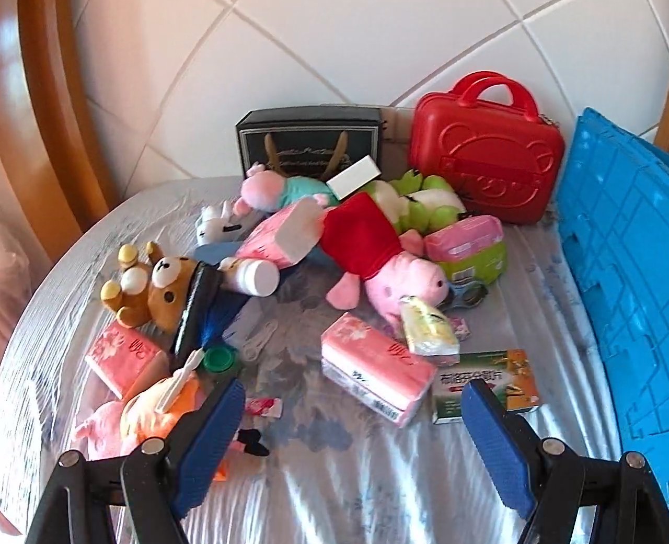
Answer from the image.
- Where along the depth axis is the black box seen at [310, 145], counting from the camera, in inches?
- approx. 22.4 in
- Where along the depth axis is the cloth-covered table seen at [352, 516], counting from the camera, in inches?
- approx. 10.0 in
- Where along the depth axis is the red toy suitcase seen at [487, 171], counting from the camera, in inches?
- approx. 20.3 in
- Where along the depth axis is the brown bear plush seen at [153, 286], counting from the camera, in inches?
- approx. 15.0 in
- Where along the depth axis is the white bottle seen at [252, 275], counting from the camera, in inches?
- approx. 14.3 in
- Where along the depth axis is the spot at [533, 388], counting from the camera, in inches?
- approx. 12.8 in
